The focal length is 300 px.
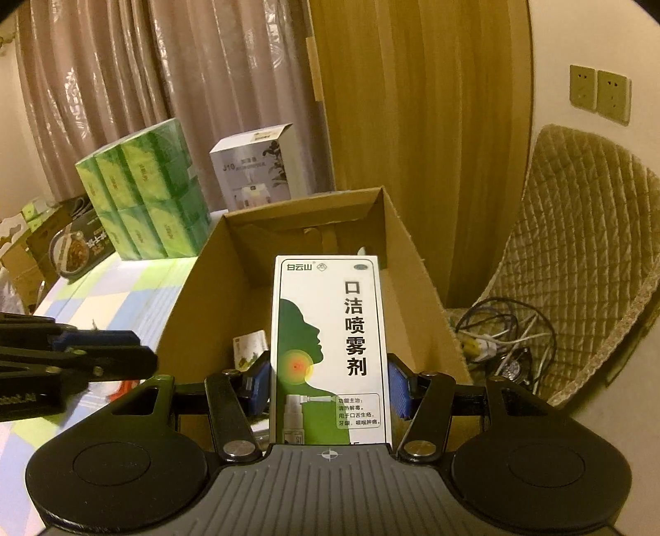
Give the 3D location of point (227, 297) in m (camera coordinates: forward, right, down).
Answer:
(0.346, -0.117, 0.015)

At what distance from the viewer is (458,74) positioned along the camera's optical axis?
48.3cm

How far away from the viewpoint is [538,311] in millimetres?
520

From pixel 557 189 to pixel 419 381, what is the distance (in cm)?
58.0

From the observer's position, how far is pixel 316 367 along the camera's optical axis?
0.119m

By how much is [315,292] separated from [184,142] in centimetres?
48.1

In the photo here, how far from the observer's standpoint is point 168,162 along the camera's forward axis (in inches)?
16.89

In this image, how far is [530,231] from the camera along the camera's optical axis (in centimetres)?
55.3

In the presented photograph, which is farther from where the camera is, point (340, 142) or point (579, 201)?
point (340, 142)

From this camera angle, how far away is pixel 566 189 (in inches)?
16.58

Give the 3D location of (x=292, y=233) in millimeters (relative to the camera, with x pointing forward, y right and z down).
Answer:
(381, -45, -64)

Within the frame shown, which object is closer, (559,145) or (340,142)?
(559,145)

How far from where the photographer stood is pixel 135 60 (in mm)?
929

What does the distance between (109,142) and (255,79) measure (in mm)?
846

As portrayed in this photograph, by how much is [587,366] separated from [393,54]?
662 millimetres

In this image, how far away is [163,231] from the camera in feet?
1.667

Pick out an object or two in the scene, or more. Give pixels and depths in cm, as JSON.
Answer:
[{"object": "quilted chair", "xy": [578, 247], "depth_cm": 40.7}, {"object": "white humidifier carton", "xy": [256, 164], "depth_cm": 47.7}, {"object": "food box", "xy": [78, 247], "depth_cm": 54.6}, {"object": "upright green-and-white throat spray box", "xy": [330, 351], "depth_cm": 12.2}, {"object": "cardboard box", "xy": [305, 205], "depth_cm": 35.8}]

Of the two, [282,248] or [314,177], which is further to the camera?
[314,177]
